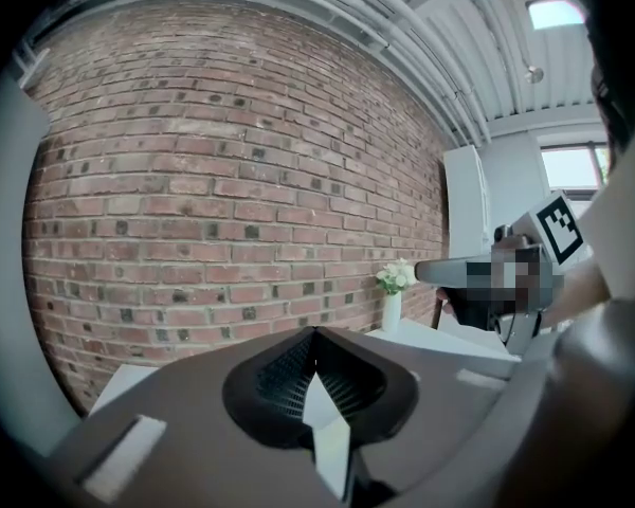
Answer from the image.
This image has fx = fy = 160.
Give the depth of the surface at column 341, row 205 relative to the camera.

I'd estimate 56.9 centimeters.

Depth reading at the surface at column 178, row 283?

The surface at column 178, row 283 sits about 34.0 centimeters away.

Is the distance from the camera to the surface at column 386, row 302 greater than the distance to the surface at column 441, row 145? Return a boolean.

false

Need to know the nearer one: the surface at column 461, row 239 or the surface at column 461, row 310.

Closer: the surface at column 461, row 310

